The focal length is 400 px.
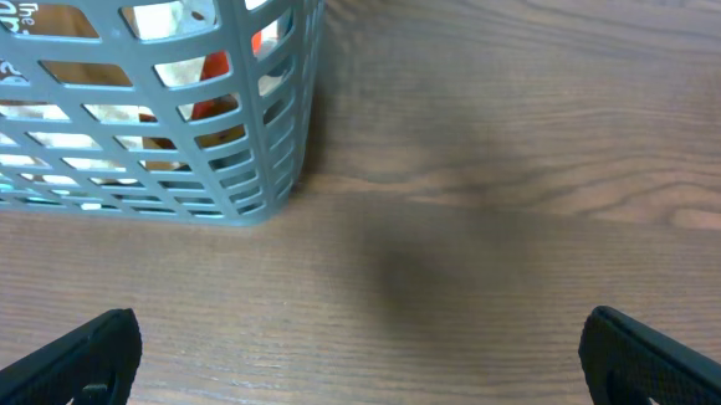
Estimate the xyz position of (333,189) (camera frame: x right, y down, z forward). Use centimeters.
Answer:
(-2.2, -1.1, 33.1)

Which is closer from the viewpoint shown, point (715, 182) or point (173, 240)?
point (173, 240)

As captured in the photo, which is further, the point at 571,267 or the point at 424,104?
the point at 424,104

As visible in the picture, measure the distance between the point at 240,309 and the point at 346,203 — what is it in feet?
0.37

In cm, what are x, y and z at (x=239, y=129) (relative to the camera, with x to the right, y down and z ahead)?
(-5.7, -3.4, 18.9)

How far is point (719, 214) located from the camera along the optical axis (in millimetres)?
338

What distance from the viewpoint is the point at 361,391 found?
26.6 centimetres

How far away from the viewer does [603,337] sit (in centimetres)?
8.4

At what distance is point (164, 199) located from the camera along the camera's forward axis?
0.24m

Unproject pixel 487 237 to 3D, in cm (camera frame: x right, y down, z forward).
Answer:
(10.1, 2.8, 31.9)

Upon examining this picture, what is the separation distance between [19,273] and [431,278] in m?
0.30

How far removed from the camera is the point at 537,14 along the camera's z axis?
1.447 ft

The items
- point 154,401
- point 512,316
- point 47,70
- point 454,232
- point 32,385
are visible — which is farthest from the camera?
point 454,232

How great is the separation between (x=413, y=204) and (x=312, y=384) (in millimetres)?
153

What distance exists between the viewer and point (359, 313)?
28.8 centimetres

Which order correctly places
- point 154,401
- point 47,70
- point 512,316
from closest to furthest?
point 47,70, point 154,401, point 512,316

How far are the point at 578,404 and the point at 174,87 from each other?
304 mm

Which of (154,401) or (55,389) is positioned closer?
(55,389)

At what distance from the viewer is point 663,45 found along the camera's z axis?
42.9 centimetres

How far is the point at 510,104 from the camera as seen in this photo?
38.1 cm

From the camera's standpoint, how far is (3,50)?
0.402 ft

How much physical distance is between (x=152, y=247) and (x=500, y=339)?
263mm

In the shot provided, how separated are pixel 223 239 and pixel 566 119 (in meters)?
0.32
